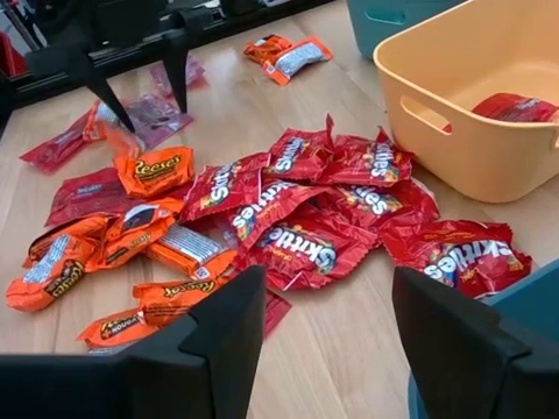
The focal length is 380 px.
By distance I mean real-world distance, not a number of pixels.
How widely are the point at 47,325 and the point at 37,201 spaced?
0.521 ft

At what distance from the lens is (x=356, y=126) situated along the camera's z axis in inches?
13.86

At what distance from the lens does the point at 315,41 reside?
45.4 centimetres

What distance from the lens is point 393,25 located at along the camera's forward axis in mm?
359

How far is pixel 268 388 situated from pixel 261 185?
14.0 cm

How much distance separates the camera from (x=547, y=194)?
0.253m

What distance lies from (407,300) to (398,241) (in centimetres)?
15.5

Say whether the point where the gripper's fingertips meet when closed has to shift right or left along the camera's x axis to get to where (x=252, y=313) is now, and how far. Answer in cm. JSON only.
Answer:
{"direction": "left", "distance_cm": 2.1}

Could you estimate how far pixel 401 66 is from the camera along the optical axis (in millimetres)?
297

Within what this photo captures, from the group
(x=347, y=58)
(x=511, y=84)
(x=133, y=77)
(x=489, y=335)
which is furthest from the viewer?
(x=133, y=77)

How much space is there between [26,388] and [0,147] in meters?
0.558

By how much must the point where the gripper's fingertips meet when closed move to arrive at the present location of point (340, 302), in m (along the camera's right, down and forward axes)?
(0.023, 0.039, 0.126)

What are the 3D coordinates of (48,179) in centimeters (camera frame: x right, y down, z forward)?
(-24.2, -3.1, 40.4)

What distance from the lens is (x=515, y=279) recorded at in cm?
20.7

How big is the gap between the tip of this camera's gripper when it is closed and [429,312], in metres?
0.032

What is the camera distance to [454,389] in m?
0.072

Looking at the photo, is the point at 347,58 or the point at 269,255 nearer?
the point at 269,255

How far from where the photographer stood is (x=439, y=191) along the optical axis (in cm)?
27.4

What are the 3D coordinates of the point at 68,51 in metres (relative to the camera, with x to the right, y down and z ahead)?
(-0.190, -0.142, 0.347)

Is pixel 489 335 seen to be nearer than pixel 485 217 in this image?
Yes

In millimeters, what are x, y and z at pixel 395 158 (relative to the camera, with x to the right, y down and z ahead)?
(87, -38, 281)

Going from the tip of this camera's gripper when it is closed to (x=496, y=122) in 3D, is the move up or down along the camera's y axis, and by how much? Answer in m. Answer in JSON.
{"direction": "up", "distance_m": 0.065}

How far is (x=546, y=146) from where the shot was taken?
0.204 m

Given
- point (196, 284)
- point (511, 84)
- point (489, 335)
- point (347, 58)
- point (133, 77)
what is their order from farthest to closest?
point (133, 77) → point (347, 58) → point (511, 84) → point (196, 284) → point (489, 335)

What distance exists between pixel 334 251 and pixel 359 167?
74 mm

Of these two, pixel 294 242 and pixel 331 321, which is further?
pixel 294 242

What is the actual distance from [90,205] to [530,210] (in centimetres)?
35.2
